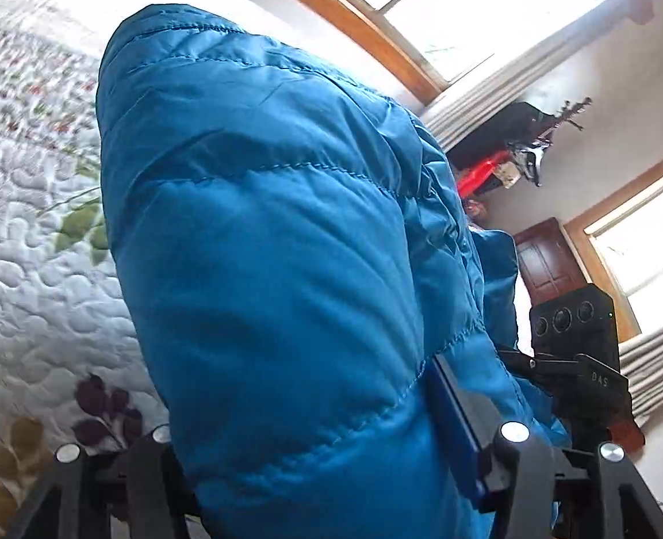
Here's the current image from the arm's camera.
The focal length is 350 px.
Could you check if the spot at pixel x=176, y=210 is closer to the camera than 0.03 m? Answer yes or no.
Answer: No
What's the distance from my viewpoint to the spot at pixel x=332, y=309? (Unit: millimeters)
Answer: About 76 mm
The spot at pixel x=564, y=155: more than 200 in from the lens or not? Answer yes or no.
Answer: No
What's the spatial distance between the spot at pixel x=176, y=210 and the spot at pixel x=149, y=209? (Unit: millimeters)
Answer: About 8 mm
